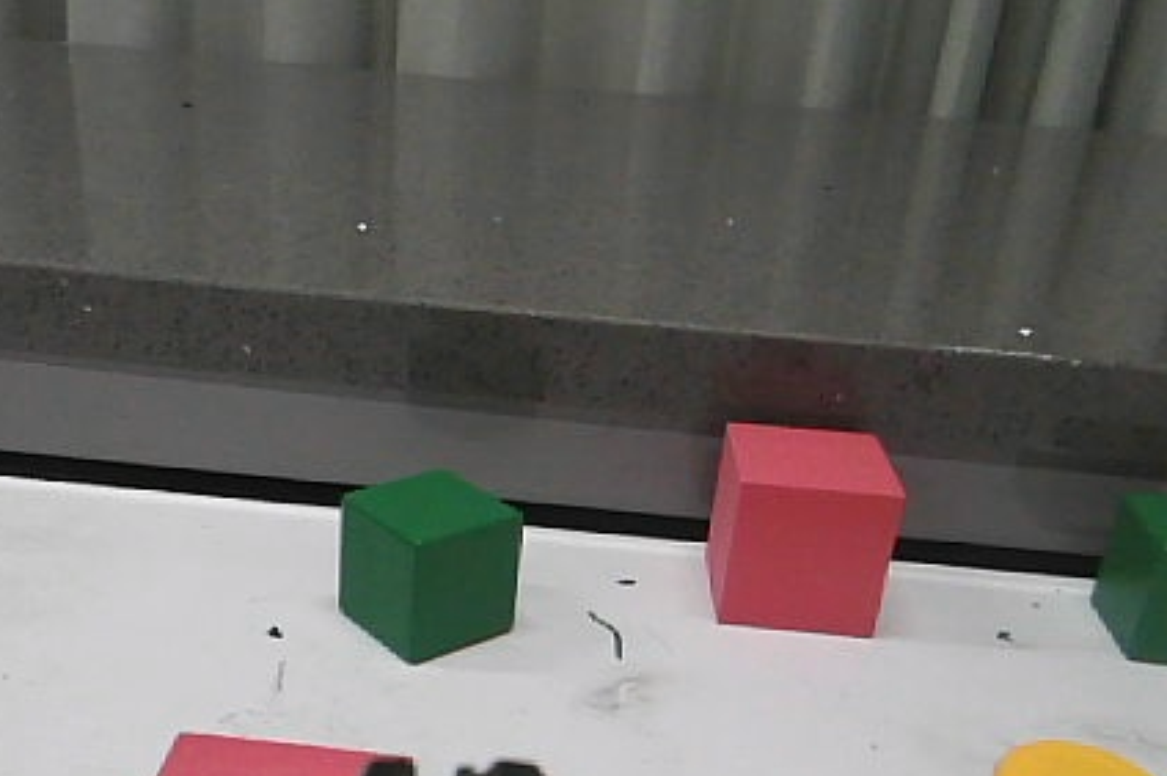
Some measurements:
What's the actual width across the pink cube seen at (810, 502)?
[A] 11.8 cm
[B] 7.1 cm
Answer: [B] 7.1 cm
